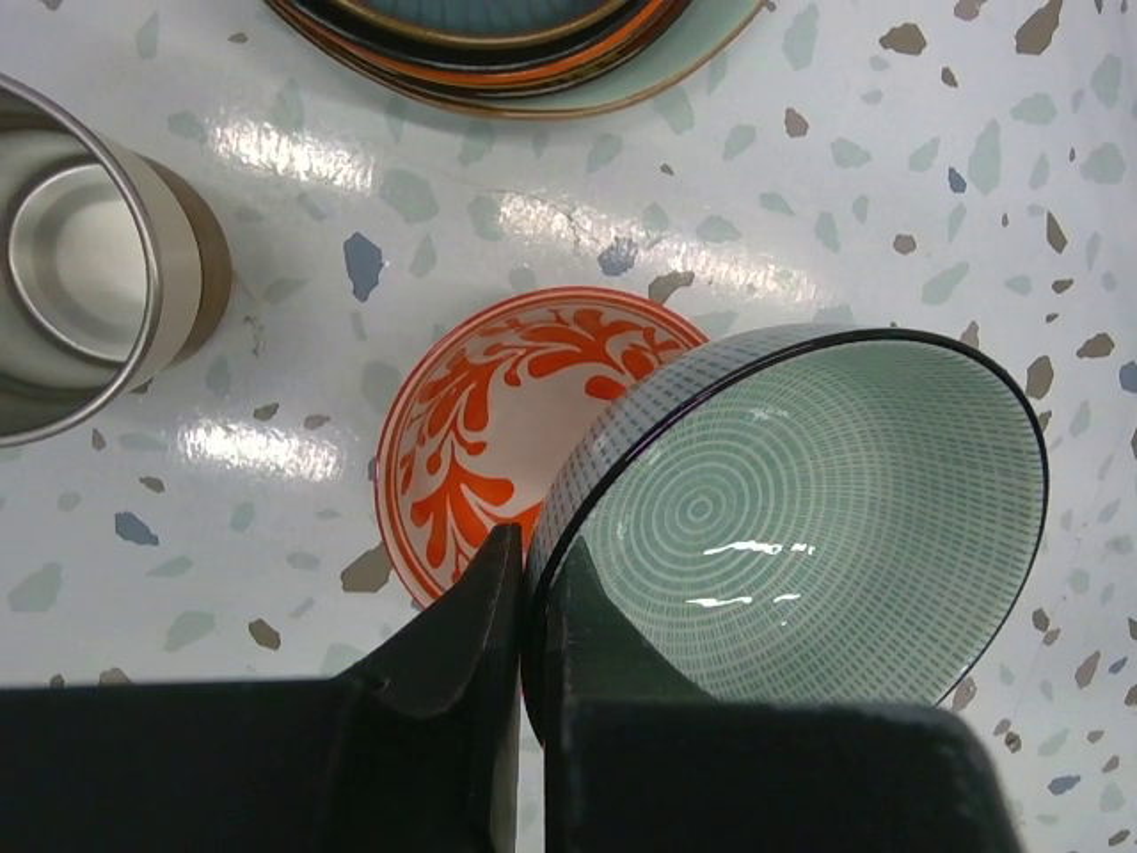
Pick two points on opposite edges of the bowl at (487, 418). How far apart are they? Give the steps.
Real size ≈ 9.6 cm
Edge pixels: (387, 547), (615, 292)
Apparent size = √((615 − 387)² + (547 − 292)²) = 342 px
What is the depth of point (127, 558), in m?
0.24
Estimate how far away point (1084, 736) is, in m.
0.35
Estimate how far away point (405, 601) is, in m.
0.26
